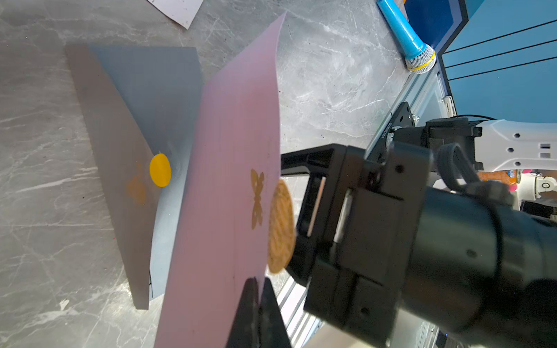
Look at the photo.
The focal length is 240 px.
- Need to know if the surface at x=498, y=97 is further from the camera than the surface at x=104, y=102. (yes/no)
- yes
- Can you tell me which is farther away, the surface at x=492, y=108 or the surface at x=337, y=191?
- The surface at x=492, y=108 sits farther back.
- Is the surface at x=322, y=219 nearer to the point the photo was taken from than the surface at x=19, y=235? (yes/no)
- yes
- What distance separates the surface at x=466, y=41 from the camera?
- The depth is 56.7 centimeters.
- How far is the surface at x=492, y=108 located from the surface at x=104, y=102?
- They're about 83.3 centimeters apart.
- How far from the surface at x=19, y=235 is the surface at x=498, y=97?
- It comes to 88.4 centimeters.
